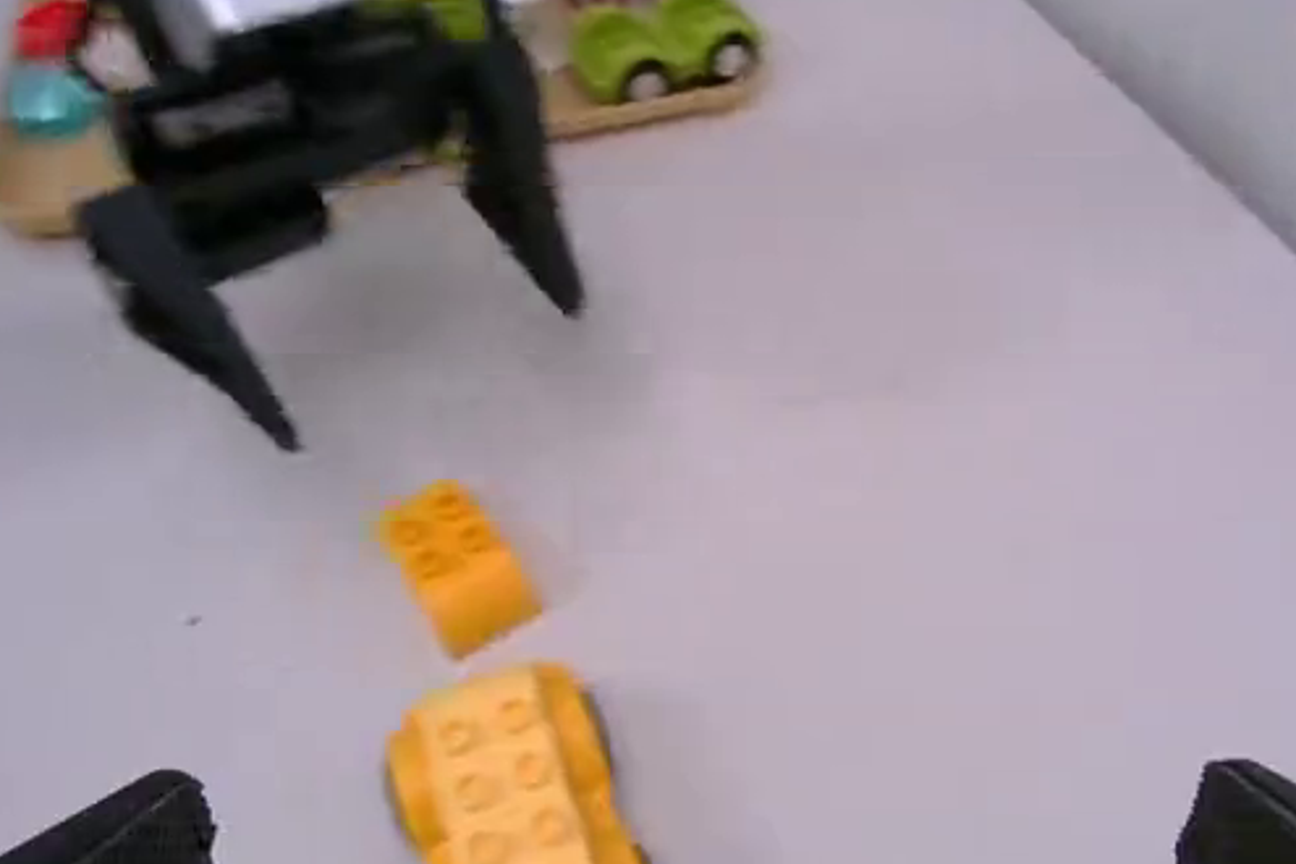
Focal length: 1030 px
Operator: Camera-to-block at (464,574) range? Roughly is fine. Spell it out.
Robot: thirty-three centimetres
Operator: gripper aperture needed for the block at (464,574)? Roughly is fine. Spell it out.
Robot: three centimetres
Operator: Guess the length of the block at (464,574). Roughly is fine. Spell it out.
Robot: five centimetres
